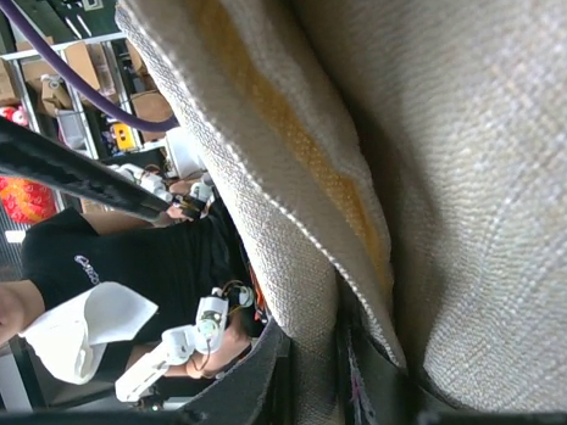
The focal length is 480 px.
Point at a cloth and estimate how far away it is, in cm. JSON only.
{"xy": [72, 336], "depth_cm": 90.0}
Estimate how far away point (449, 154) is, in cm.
7.3
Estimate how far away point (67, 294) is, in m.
0.958
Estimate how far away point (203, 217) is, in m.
1.065
